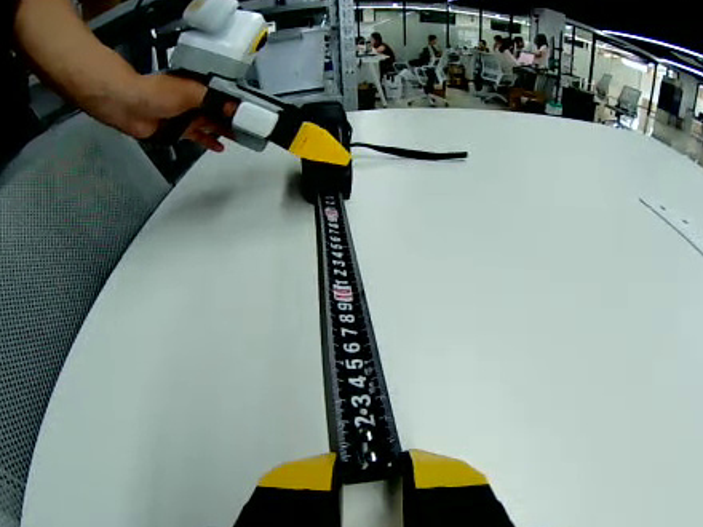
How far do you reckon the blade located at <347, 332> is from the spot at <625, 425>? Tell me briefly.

~15.1 centimeters

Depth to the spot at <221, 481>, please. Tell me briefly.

It's about 11.4 centimeters away.

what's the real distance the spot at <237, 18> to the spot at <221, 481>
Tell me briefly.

Best guess: 31.5 centimeters.

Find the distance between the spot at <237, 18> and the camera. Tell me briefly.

Somewhere near 21.5 centimeters.

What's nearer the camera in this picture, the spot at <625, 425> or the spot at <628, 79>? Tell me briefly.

The spot at <625, 425>.

